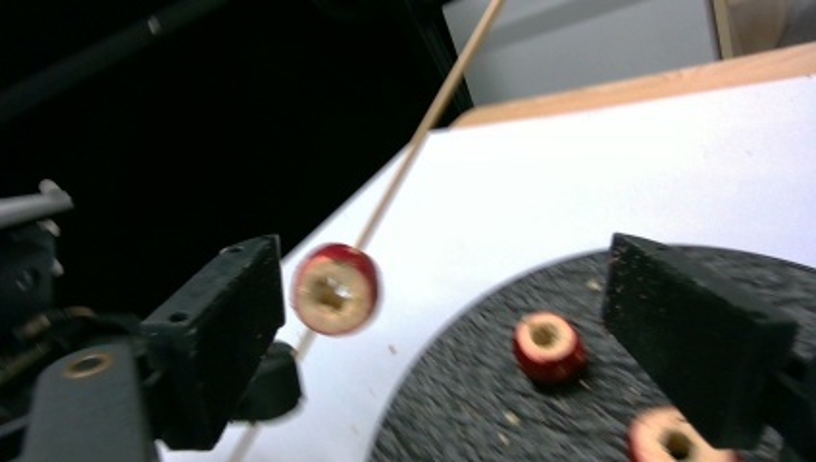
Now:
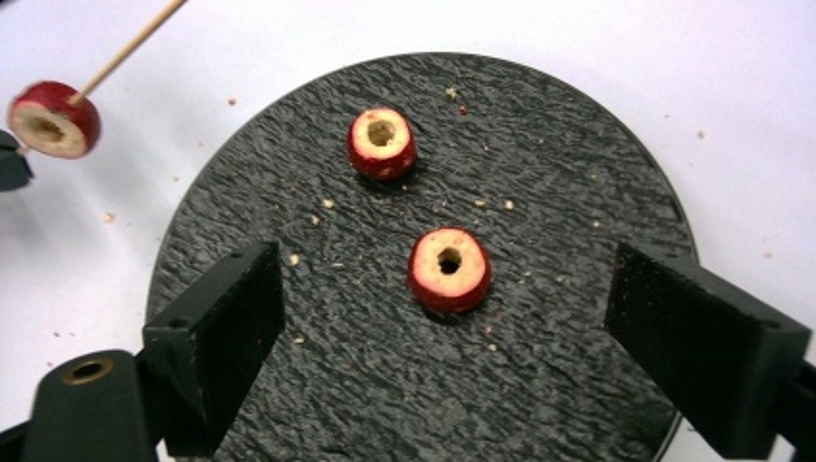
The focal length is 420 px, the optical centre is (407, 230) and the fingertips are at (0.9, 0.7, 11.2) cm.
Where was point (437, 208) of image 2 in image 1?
[627, 397]
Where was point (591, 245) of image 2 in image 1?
out of view
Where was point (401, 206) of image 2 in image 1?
[587, 403]
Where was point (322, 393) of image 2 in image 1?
out of view
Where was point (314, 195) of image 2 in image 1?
[494, 412]
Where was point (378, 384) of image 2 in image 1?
out of view
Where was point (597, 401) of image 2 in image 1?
out of view
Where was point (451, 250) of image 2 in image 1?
[674, 434]
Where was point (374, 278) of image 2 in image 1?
out of view
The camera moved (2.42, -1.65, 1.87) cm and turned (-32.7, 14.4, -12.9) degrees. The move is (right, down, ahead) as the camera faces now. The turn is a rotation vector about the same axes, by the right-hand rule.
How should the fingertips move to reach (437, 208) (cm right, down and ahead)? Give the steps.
In image 1: (627, 397)
Lens distortion: small
With the camera's turn undone = (627, 397) rotated by (32.7, -14.4, 12.9) degrees = (484, 173)
Shift in x = 484 - 437 = 47 px
Pixels from centre = 484 - 407 = 77 px
Depth = (focal length · move right - pixels from centre · move ahead) / shift = (420 · 2.42 - 77 · 1.87) / 47 = (1016.4 - 143.99) / 47 = 872.41 / 47 = 18.6 cm
Right of the camera = (x - centre x) · depth / focal length = (437 - 407) · 18.6 / 420 = 1.3 cm
Down from the camera = (y - centre y) · depth / focal length = (208 - 230) · 18.6 / 420 = -1.0 cm
From the fingertips = (right, down, depth) - fingertips = (1.3, -1.0, 18.6) - (0.9, 0.7, 11.2) = (0.4, -1.7, 7.4) cm
Between the fingers? no
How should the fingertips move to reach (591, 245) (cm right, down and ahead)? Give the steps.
In image 1: out of view, so can't triangulate
Estimated depth ≈ 15.6 cm
Right of the camera = (x - centre x) · depth / focal length = (591 - 407) · 15.6 / 420 = 6.8 cm
Down from the camera = (y - centre y) · depth / focal length = (245 - 230) · 15.6 / 420 = 0.6 cm
From the fingertips = (right, down, depth) - fingertips = (6.8, 0.6, 15.6) - (0.9, 0.7, 11.2) = (5.9, -0.1, 4.4) cm
Between the fingers? no
